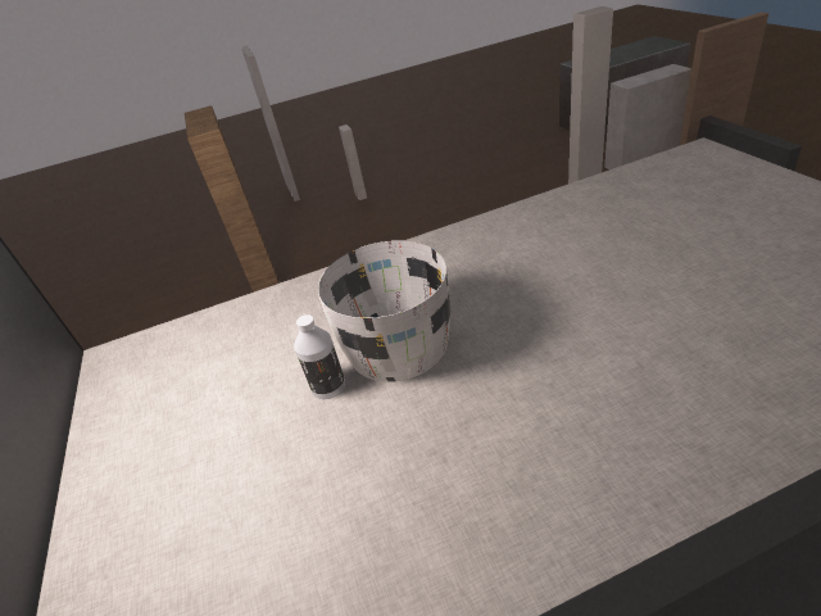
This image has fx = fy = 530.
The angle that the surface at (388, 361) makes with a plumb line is 7°.
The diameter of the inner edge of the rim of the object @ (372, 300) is 240 mm.
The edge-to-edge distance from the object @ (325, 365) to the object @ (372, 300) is 11 mm.
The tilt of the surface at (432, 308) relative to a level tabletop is 89°.
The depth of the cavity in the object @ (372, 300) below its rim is 173 mm.
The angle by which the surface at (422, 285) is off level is 83°.
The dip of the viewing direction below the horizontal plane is 38°.
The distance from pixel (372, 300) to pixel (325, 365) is 237 mm.
